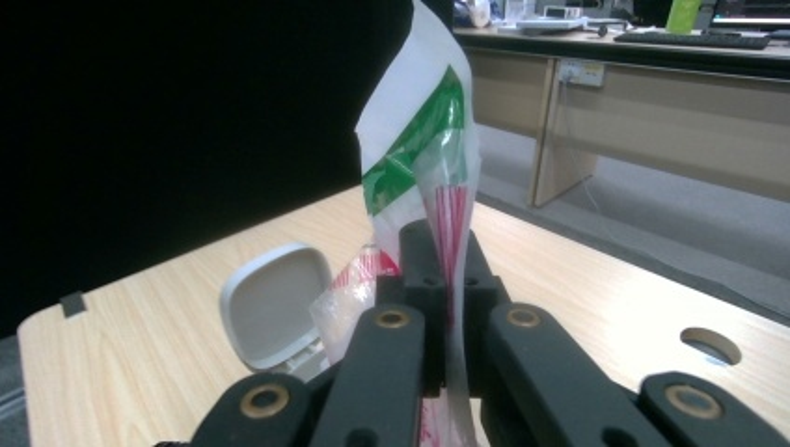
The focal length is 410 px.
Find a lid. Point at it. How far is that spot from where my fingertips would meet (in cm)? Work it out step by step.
Where the fingertips would meet: pixel (426, 247), depth ~ 11.2 cm
Lid: pixel (272, 287), depth ~ 25.0 cm
Ahead = object depth - fingertip depth = 25.0 - 11.2 = 13.8 cm
Right of the fingertips ~ -8.4 cm
Down from the fingertips ~ 3.3 cm
Total distance = sqrt(ahead**2 + right**2 + down**2) = sqrt(13.8**2 + (-8.4)**2 + 3.3**2) = 16.5 cm
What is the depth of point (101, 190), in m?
0.75
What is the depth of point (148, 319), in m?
0.46
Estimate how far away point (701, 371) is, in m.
0.37
